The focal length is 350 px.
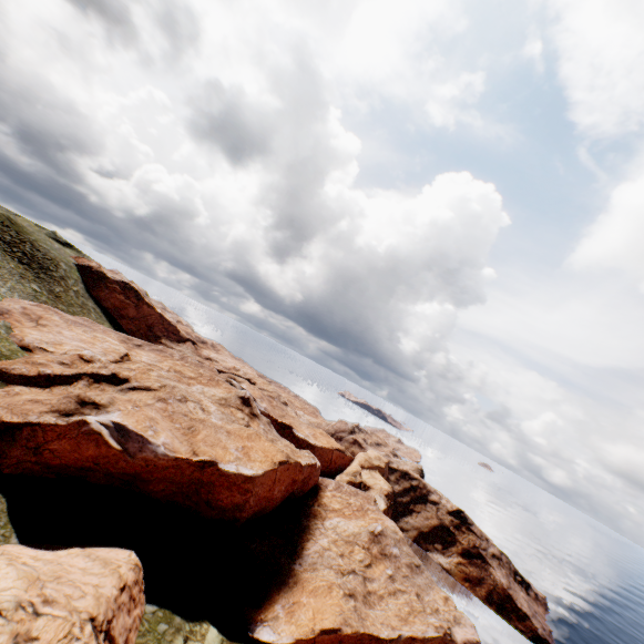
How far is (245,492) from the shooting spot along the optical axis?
34.0 meters

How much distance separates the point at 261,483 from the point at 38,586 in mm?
20096

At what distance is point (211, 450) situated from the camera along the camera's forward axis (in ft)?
109

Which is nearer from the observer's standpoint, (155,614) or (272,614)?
(155,614)

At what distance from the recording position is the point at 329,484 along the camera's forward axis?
2151 inches

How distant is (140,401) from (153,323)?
1673 inches

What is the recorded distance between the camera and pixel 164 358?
185 feet

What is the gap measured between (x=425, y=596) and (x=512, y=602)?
3283 centimetres

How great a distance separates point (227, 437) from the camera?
127 feet

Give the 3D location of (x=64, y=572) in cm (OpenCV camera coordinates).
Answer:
(-1443, 1409, 1890)

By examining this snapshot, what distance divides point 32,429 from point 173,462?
1036cm

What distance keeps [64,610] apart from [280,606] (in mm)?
19705

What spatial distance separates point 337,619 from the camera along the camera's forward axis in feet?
95.0

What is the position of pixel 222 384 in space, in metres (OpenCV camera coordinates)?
(-17.31, 10.91, 60.17)

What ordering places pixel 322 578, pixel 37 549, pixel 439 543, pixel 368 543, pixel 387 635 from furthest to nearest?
pixel 439 543, pixel 368 543, pixel 322 578, pixel 387 635, pixel 37 549

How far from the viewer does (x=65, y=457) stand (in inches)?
984

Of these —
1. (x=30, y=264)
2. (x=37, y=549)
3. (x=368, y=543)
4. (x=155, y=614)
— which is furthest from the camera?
(x=30, y=264)

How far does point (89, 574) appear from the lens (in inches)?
772

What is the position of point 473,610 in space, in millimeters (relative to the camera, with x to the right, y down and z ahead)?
(23358, 44765, 54443)

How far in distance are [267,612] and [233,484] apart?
35.4 feet

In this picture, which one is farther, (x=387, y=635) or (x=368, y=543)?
(x=368, y=543)

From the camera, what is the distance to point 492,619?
2162 inches

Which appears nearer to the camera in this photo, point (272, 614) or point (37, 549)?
point (37, 549)
